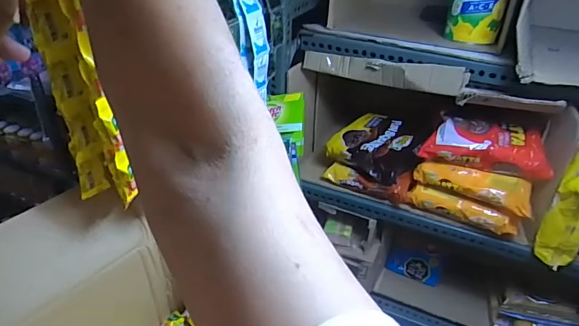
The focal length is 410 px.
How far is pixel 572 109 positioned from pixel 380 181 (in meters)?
0.360

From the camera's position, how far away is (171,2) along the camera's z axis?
0.186m

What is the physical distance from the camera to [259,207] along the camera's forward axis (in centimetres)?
17.0

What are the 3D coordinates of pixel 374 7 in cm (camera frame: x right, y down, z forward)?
(24.1, -44.2, 115.0)

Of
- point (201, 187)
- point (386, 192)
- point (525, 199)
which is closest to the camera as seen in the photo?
point (201, 187)

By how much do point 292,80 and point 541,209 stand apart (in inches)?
21.82

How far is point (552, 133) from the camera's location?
759mm

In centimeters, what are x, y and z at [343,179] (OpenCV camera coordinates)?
(12.6, 3.7, 94.3)

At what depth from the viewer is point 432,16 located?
1.026 meters

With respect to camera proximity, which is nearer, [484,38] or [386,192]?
[484,38]

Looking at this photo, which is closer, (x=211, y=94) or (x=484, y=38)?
(x=211, y=94)

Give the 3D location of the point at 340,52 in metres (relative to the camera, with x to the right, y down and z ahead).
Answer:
(0.106, -0.233, 0.850)

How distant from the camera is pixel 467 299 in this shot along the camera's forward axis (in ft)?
3.721

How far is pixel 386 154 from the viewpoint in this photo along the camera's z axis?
0.883 metres

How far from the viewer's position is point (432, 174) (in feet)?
2.742

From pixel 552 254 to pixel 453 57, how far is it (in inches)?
16.46

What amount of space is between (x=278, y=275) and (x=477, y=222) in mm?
771

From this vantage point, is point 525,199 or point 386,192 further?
point 386,192

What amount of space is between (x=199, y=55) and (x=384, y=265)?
1.138 metres

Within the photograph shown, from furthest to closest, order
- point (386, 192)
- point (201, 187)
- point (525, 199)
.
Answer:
point (386, 192) > point (525, 199) > point (201, 187)

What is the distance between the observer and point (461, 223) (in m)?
0.852

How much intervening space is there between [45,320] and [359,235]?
741 mm

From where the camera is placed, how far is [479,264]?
44.30 inches
